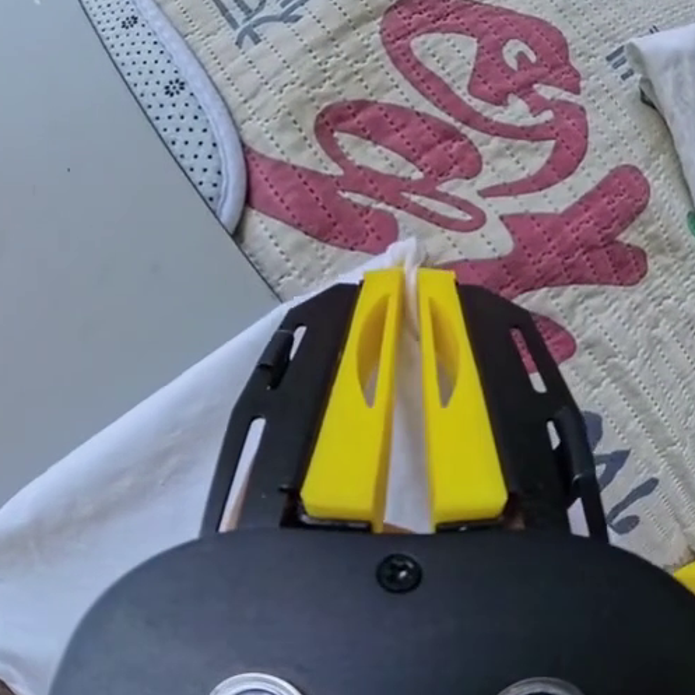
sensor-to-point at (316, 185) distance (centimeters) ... 17.7
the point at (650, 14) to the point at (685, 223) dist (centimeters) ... 16.5
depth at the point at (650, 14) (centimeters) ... 15.5
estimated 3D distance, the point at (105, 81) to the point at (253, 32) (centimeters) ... 8.8
